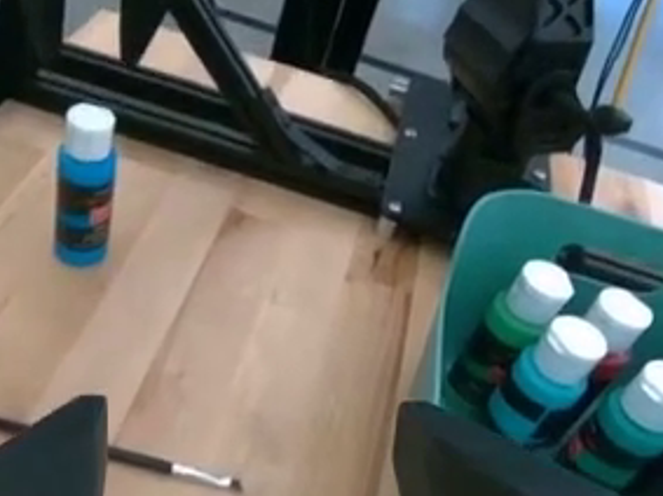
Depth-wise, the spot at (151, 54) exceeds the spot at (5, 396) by 27.9 cm.
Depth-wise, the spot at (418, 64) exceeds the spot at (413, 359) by 232.2 cm.
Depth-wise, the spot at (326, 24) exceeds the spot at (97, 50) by 39.8 cm.
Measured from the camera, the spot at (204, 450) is 38.5 cm away.
